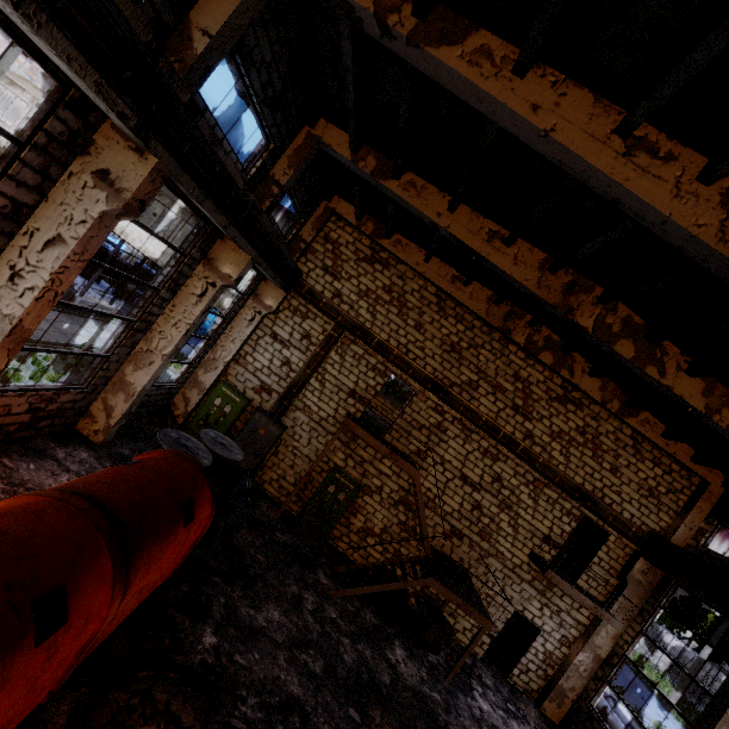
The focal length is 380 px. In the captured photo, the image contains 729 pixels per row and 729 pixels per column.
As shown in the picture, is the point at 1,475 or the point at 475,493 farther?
the point at 475,493

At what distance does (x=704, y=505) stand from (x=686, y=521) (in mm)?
853

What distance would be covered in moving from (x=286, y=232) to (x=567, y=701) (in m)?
19.5

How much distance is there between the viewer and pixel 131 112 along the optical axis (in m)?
4.75

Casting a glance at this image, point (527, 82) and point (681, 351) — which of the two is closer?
point (527, 82)

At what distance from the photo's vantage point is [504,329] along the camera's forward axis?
14.2m

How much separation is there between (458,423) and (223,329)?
9466 millimetres

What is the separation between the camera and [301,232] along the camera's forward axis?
14403mm

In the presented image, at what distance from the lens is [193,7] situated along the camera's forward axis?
5.61 metres

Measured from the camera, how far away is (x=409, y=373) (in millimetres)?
14486

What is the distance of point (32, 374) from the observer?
11.4 metres

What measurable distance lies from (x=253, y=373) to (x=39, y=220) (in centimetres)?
945

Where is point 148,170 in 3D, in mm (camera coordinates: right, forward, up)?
(-3181, 5525, 2842)

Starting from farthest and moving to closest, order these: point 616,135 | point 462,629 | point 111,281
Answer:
point 111,281 > point 462,629 > point 616,135

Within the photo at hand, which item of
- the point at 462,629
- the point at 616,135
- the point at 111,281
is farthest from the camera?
the point at 111,281

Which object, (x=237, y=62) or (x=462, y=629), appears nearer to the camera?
(x=237, y=62)

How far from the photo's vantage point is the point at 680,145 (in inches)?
215

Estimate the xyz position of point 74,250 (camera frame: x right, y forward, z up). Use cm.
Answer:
(-429, 554, 168)

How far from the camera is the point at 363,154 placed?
1010 cm

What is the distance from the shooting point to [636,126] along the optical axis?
5212 millimetres

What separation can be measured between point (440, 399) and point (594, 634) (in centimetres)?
986

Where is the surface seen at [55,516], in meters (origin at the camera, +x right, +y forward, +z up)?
(-3.73, 4.55, -1.83)

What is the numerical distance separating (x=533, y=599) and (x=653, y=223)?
13.9 metres
